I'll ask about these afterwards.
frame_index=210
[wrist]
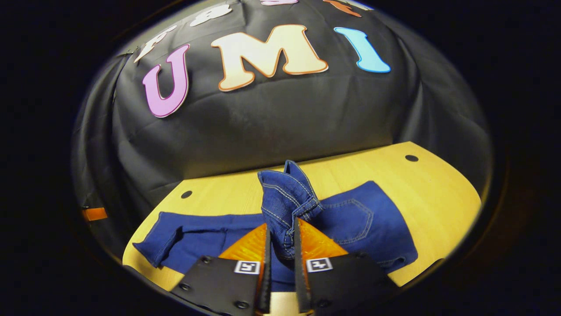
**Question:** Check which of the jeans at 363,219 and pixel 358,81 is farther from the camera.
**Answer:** pixel 358,81

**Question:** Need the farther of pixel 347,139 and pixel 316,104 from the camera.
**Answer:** pixel 347,139

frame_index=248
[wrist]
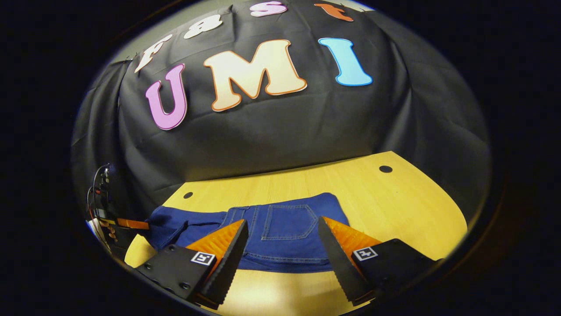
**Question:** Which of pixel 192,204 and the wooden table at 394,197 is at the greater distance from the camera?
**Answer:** pixel 192,204

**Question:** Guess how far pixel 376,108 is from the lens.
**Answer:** 45cm

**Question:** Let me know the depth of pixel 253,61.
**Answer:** 39cm

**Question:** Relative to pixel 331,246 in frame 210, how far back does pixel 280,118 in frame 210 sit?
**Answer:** 34cm

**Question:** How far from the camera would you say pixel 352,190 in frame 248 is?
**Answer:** 39cm

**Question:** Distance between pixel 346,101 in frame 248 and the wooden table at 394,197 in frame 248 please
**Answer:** 42cm

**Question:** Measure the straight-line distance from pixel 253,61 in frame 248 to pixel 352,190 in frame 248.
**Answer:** 62cm

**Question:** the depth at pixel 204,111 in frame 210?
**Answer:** 39cm

